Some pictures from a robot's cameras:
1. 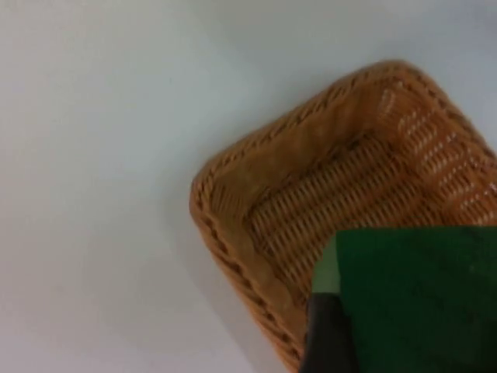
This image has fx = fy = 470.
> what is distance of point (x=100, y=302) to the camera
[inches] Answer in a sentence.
Point (x=100, y=302) appears at a camera distance of 14 in.
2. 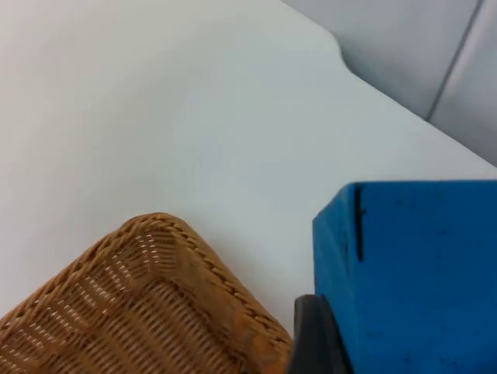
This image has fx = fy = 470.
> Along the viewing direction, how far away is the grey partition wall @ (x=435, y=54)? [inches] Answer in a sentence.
The camera is separated from the grey partition wall @ (x=435, y=54) by 18 in.
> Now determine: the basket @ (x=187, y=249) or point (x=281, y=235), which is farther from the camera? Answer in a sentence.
Measured from the camera, the farther of the basket @ (x=187, y=249) and point (x=281, y=235) is point (x=281, y=235).
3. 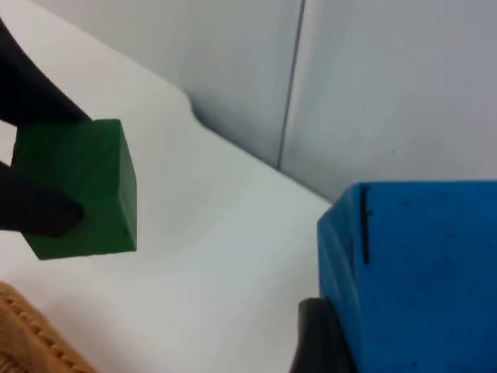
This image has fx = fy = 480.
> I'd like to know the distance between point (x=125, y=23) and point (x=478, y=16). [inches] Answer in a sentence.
From point (x=125, y=23) to point (x=478, y=16) it is 15 in.
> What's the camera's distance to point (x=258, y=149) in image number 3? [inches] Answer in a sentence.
The picture puts point (x=258, y=149) in image number 3 at a depth of 22 in.
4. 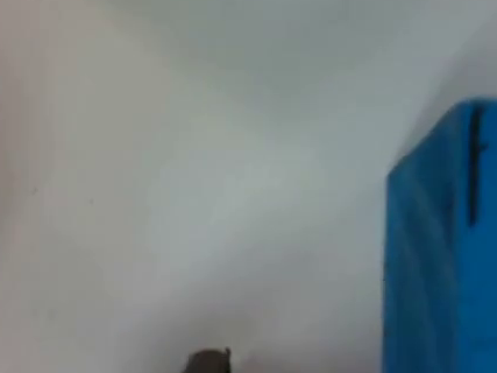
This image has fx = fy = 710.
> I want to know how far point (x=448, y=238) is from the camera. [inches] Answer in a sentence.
Point (x=448, y=238) is at a depth of 3 in.
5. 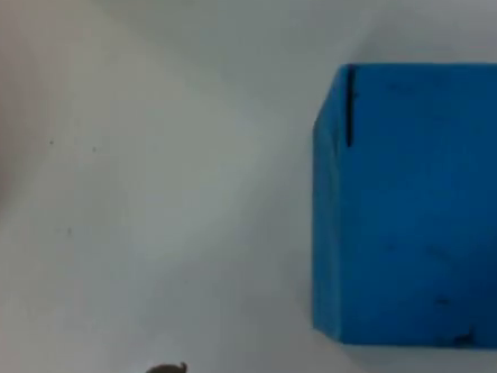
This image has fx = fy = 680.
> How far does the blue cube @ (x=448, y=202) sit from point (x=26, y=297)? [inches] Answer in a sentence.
The direct distance between point (x=26, y=297) and the blue cube @ (x=448, y=202) works out to 4 in.
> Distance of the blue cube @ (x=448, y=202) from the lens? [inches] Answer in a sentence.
By my estimate, the blue cube @ (x=448, y=202) is 5 in from the camera.
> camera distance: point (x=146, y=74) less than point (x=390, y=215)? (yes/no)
no
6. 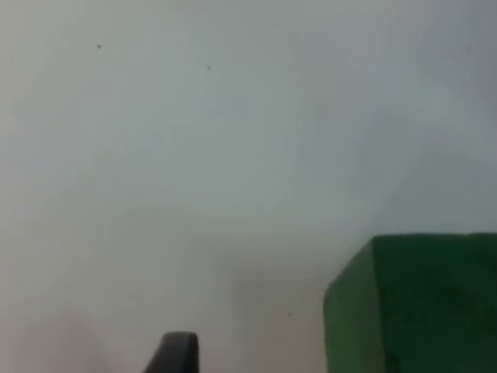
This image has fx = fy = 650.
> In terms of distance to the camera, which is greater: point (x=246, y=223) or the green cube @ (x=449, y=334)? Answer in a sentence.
When point (x=246, y=223) and the green cube @ (x=449, y=334) are compared by camera distance, the farther is point (x=246, y=223).
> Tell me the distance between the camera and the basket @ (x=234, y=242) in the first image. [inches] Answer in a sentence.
The range from the camera to the basket @ (x=234, y=242) in the first image is 12 in.
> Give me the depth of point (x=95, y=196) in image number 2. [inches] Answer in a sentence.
Along the camera's viewing axis, point (x=95, y=196) in image number 2 is 18 in out.
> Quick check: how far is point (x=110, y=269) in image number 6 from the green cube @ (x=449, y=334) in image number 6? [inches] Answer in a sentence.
The vector from point (x=110, y=269) in image number 6 to the green cube @ (x=449, y=334) in image number 6 has a length of 3 in.
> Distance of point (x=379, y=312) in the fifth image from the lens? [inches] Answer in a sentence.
Point (x=379, y=312) in the fifth image sits 5 in from the camera.
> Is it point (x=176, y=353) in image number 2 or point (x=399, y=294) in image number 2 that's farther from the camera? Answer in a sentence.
Checking point (x=176, y=353) in image number 2 against point (x=399, y=294) in image number 2, the farther from the camera turns out to be point (x=176, y=353) in image number 2.
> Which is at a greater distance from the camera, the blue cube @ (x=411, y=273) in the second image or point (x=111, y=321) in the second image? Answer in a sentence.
From the camera's viewpoint, the farther of the blue cube @ (x=411, y=273) in the second image and point (x=111, y=321) in the second image is point (x=111, y=321) in the second image.
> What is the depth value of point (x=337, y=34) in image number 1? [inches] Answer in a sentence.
Looking through the camera, point (x=337, y=34) in image number 1 is about 16 in away.
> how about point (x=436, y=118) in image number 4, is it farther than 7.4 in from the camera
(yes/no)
no
